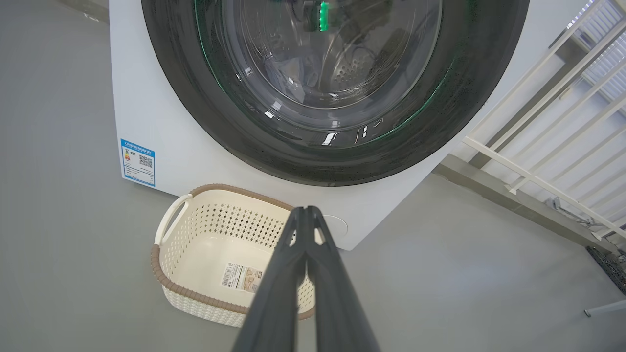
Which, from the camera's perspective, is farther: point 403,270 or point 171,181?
point 403,270

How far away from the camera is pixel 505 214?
1.226 meters

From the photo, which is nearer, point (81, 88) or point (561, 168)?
point (81, 88)

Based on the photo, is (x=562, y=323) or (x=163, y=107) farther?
(x=562, y=323)

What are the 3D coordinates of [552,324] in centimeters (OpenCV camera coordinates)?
(85.0, 54.0, 76.9)

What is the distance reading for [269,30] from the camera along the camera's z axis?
13.42 inches

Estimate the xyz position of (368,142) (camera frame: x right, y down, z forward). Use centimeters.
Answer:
(9.2, -4.4, 37.8)

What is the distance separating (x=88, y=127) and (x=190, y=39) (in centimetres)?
49.7

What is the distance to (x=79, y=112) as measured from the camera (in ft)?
1.963

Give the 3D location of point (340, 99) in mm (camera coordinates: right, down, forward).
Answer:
(48, -116, 385)

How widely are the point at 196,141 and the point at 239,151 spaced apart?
3.84 inches

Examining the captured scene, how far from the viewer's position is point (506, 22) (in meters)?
0.253

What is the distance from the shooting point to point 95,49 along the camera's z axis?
0.778m

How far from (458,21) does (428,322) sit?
2.131 ft

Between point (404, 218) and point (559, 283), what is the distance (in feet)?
2.748

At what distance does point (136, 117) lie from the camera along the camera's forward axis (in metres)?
0.406

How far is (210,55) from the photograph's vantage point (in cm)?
32.0

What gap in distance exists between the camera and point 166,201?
1.754ft

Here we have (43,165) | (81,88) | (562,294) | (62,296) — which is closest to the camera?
(62,296)

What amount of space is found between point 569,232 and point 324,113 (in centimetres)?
159.5

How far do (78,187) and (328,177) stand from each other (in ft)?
1.673

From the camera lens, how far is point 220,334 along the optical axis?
39.6cm

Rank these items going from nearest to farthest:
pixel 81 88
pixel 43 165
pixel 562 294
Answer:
pixel 43 165, pixel 81 88, pixel 562 294
